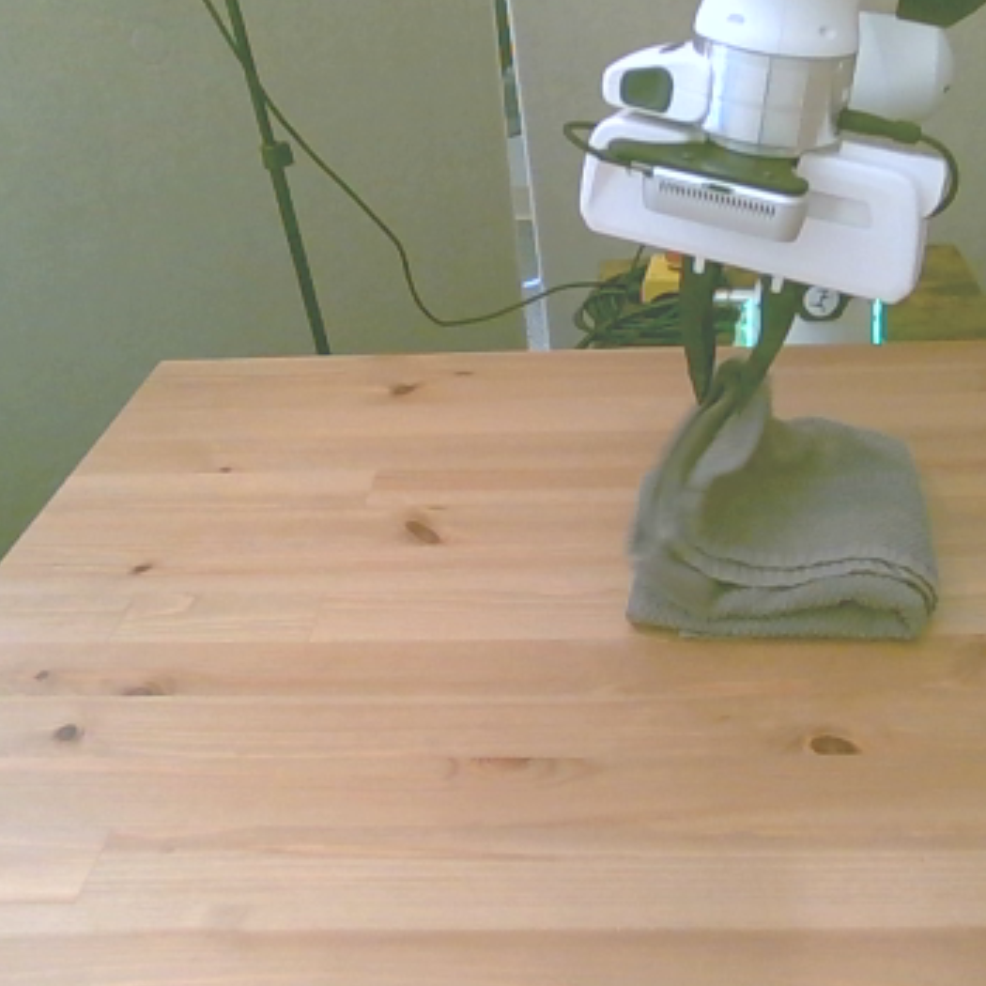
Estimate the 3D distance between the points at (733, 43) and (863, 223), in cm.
11.7
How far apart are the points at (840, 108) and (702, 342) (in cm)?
16.2
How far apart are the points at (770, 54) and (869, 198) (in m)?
0.09
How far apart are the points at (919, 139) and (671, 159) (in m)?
0.14
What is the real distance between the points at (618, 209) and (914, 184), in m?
0.17
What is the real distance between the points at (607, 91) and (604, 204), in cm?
7.0
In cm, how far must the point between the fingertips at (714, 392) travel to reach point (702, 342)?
4.0
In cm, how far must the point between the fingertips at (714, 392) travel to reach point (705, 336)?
4.4
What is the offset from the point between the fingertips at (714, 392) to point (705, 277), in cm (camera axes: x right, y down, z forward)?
-0.8, -6.7, -4.6
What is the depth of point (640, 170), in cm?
62.9
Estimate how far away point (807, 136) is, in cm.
57.4
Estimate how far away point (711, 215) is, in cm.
62.5
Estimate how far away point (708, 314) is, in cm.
66.2
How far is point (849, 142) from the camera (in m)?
0.59
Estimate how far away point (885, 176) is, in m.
0.58
